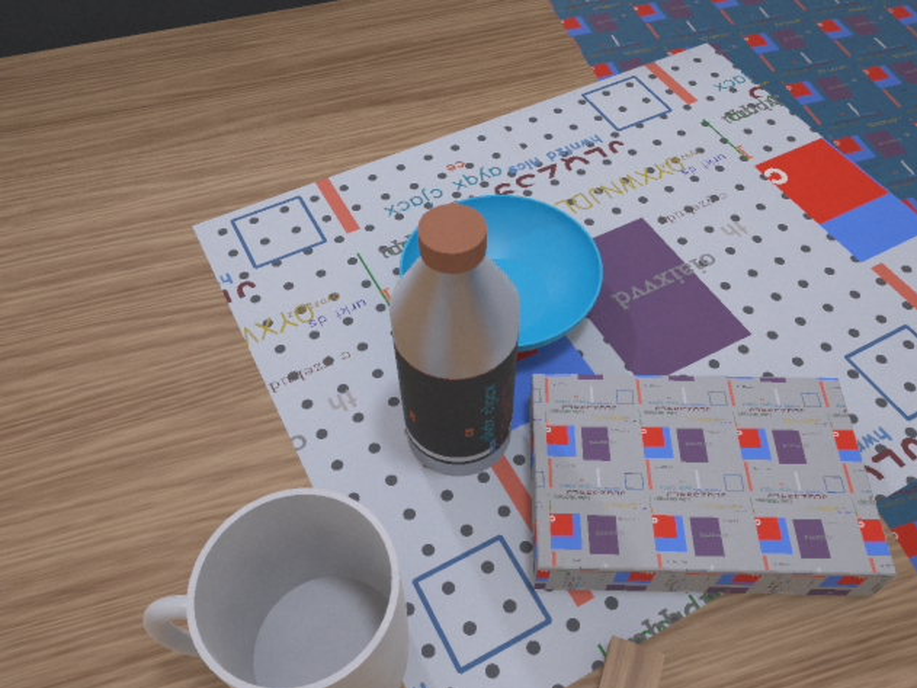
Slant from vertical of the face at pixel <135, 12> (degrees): 0
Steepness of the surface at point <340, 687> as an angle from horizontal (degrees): 89
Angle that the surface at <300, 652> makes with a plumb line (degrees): 90
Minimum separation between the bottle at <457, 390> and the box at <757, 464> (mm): 11
